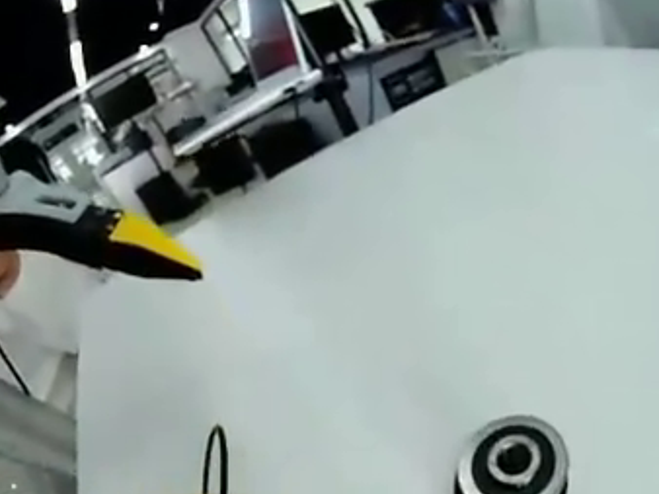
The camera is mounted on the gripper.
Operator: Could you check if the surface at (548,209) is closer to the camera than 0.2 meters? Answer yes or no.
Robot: no
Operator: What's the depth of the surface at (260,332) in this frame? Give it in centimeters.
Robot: 26.6
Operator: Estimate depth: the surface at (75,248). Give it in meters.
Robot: 0.171
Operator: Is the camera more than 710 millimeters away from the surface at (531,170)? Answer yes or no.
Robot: no
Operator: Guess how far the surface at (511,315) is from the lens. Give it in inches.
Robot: 8.0
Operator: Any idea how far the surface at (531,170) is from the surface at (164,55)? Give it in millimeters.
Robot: 4595
